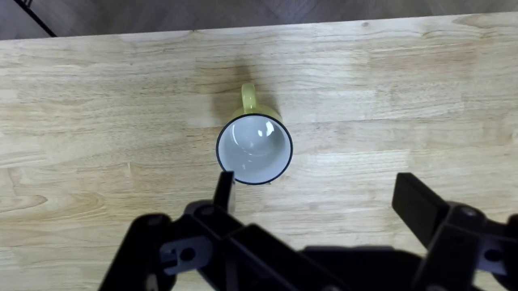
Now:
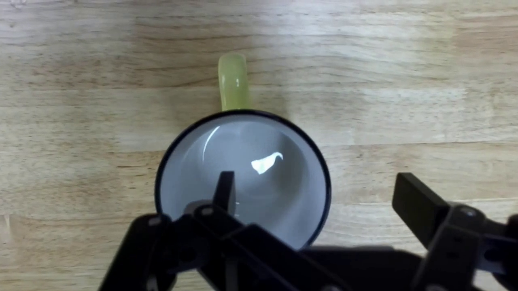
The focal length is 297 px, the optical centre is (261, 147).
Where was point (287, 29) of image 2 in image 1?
[275, 61]
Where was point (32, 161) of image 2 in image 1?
[141, 134]
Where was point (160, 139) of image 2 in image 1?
[208, 121]
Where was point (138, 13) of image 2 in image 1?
[196, 55]
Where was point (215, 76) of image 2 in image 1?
[238, 88]
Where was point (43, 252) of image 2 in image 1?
[147, 182]
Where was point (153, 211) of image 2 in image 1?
[206, 159]
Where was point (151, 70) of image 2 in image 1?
[203, 85]
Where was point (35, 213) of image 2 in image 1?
[143, 161]
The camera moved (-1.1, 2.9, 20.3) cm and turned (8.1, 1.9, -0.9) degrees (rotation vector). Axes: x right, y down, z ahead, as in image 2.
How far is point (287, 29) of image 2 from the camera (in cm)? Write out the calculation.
In image 1: (275, 61)
Lens distortion: small
Corrected for the turn = (275, 61) rotated by (-8.1, -1.9, 0.9) degrees = (266, 105)
Parallax in y = 105 - 29 = 76 px
Pixels from centre = 105 - 147 = -42 px
Depth = (focal length · move down - pixels from centre · move ahead) / parallax = (297 · 2.9 - (-42) · 20.3) / 76 = (861.3 - (-852.6)) / 76 = 1713.9 / 76 = 22.6 cm
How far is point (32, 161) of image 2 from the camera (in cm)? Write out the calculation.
In image 1: (141, 134)
Lens distortion: small
Corrected for the turn = (141, 134) rotated by (-8.1, -1.9, 0.9) degrees = (129, 174)
Parallax in x = 129 - 32 = 97 px
Pixels from centre = 129 - 261 = -132 px
Depth = (focal length · move right - pixels from centre · move ahead) / parallax = (297 · (-1.1) - (-132) · 20.3) / 97 = (-326.7 - (-2679.6)) / 97 = 2352.9 / 97 = 24.3 cm
